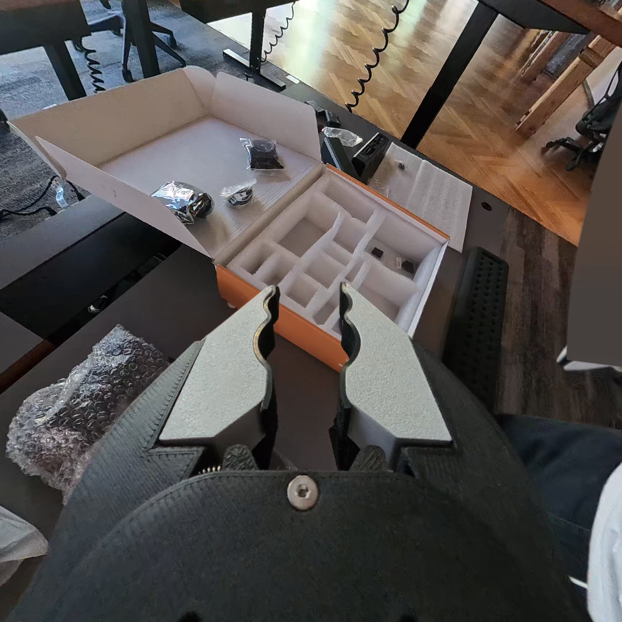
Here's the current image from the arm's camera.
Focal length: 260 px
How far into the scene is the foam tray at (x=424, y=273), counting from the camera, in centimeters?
47
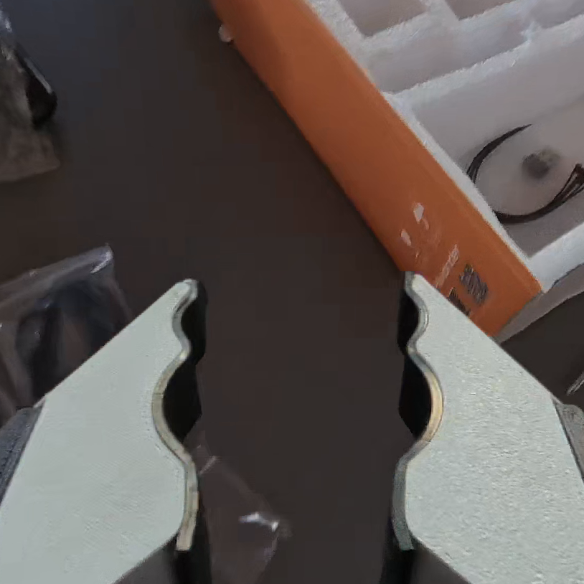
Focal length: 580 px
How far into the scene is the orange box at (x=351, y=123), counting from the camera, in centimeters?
29
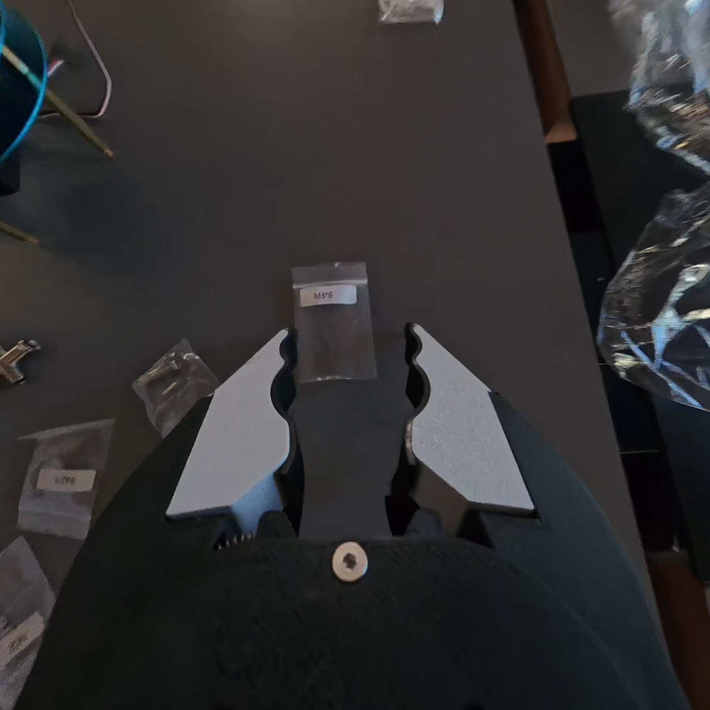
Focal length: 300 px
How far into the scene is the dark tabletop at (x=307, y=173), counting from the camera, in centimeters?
18
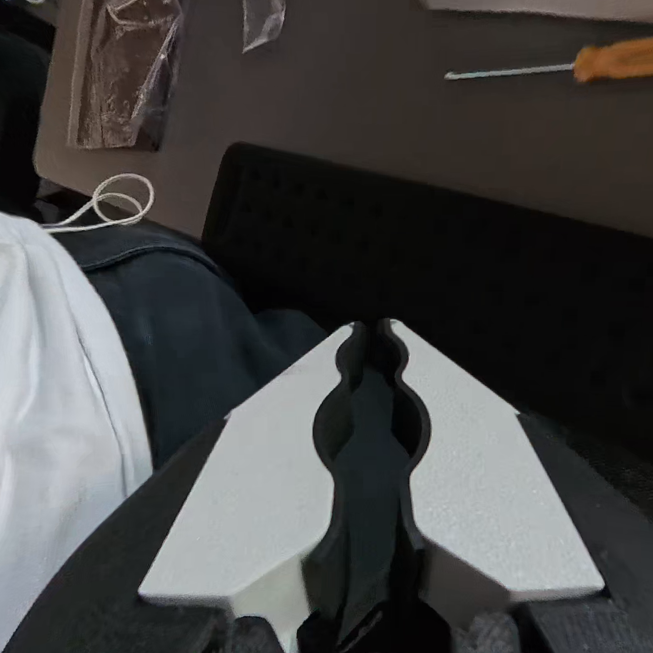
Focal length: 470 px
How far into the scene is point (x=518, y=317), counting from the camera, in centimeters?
24
